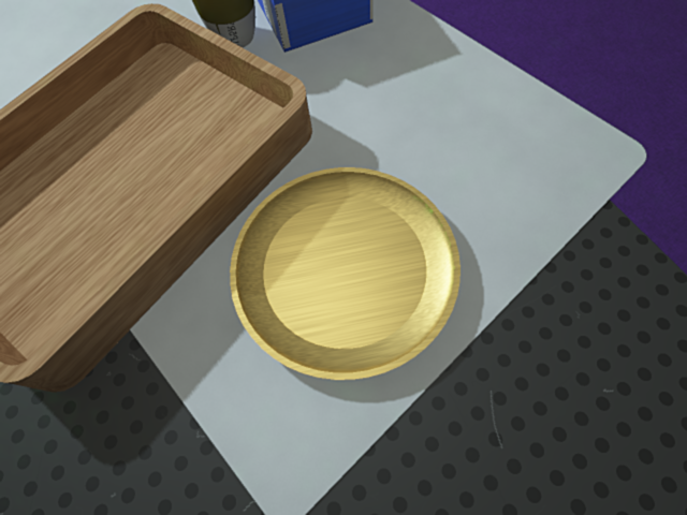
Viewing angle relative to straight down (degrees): 25 deg
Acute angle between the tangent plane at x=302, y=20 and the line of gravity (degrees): 0 deg
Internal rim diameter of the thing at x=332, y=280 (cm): 14 centimeters
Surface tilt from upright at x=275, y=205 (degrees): 58 deg
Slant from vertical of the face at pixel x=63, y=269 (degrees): 90 deg
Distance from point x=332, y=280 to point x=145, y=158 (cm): 17 centimeters
